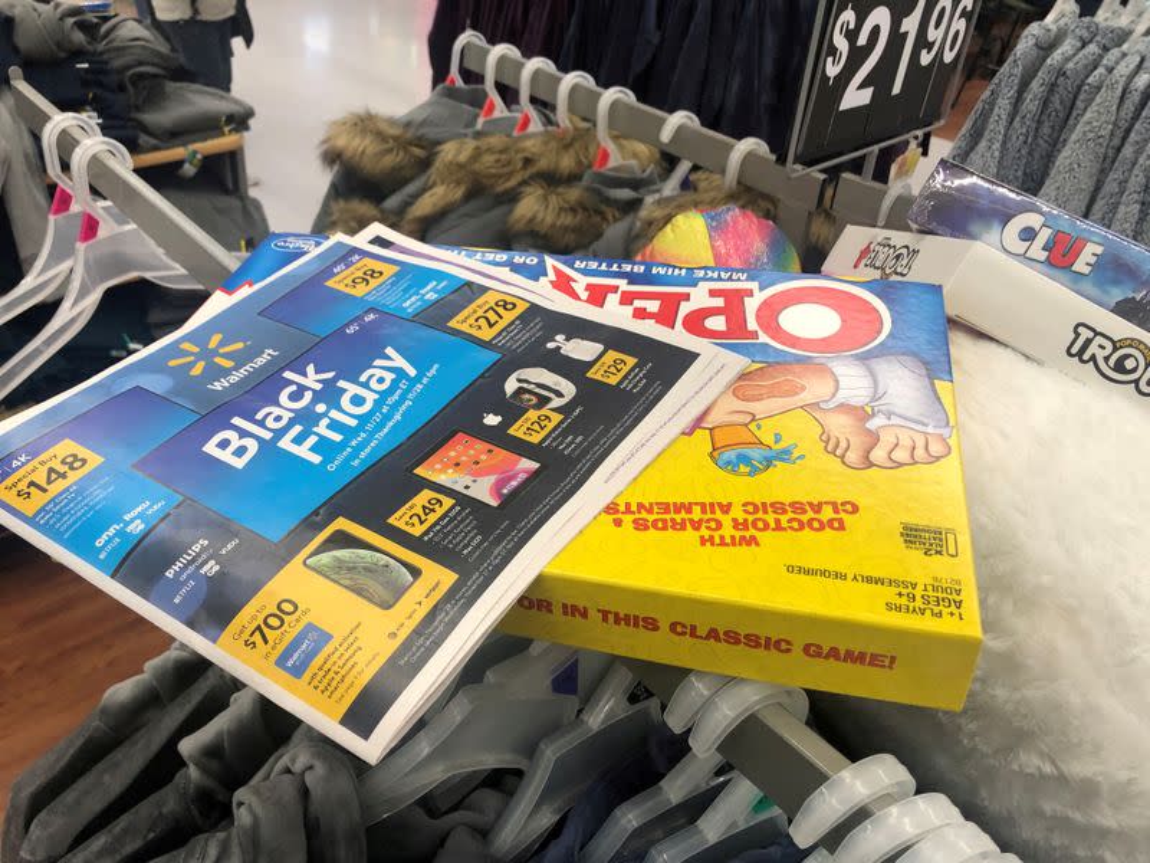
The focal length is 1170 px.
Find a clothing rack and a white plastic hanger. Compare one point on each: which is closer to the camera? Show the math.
Clothing rack: pixel (710, 154), depth ≈ 123.5 cm
White plastic hanger: pixel (850, 796), depth ≈ 56.0 cm
Depths: 56.0 < 123.5
Closer to the camera: white plastic hanger
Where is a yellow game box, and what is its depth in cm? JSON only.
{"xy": [781, 494], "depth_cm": 60.9}
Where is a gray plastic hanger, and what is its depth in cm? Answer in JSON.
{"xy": [483, 727], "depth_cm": 72.3}
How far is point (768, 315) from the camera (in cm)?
75.6
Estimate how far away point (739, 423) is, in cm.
66.1
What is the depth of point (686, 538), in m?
0.589
